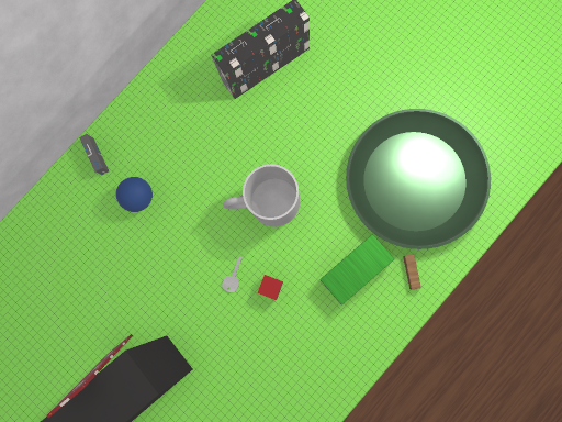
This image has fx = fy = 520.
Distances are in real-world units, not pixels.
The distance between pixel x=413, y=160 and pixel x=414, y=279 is 19.1 cm.
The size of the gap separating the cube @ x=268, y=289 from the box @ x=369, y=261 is 5.7 cm.
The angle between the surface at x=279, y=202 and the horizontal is 0°.
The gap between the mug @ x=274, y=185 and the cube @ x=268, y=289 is 7.8 cm.
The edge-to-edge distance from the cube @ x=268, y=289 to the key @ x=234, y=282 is 3.5 cm.
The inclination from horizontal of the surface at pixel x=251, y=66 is 90°.
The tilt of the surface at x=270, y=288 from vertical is 90°.
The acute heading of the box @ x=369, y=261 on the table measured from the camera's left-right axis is 40°.
